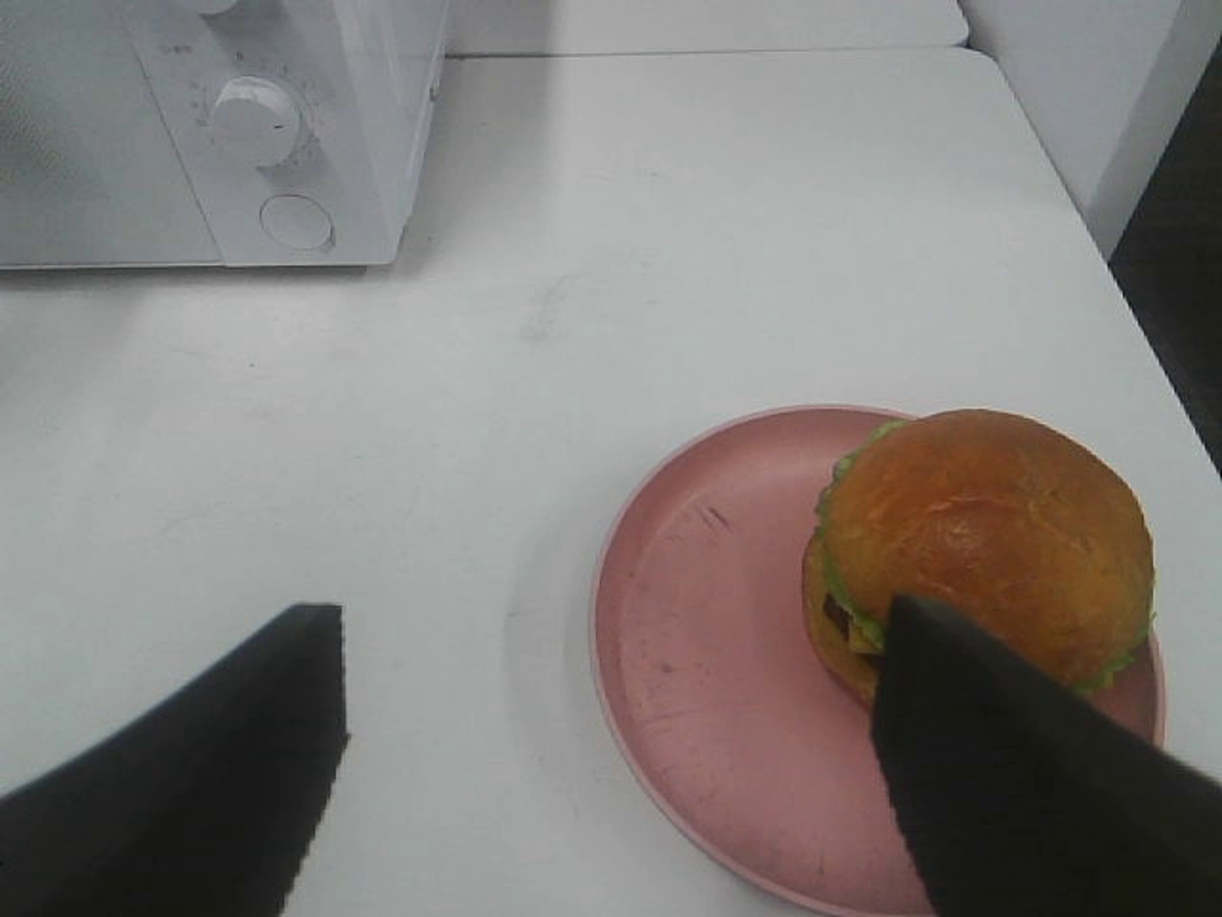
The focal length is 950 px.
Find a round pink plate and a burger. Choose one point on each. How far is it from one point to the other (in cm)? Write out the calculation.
Round pink plate: at (707, 633), depth ≈ 38.2 cm
Burger: at (993, 537), depth ≈ 29.8 cm
Gap across the image ≈ 9.4 cm
Depth gap = 38.2 - 29.8 = 8.4 cm
Total distance = √(gap across the image² + depth gap²) = √(9.4² + 8.4²) = 12.6 cm
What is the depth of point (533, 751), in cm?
35.8
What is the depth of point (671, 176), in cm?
59.3
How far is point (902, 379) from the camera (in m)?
0.48
